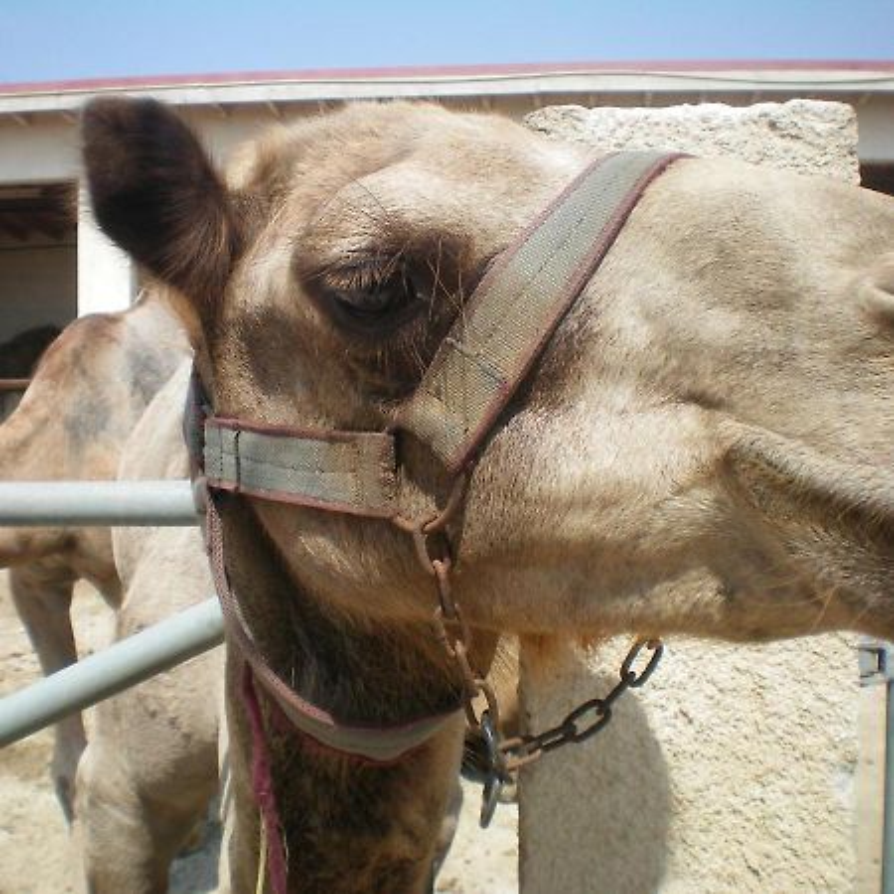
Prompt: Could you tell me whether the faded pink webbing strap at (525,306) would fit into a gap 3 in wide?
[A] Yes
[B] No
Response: A

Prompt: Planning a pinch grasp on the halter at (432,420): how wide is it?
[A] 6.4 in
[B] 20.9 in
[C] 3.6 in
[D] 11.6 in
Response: D

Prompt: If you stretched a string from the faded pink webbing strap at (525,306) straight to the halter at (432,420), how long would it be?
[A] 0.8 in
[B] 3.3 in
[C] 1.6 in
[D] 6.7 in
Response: B

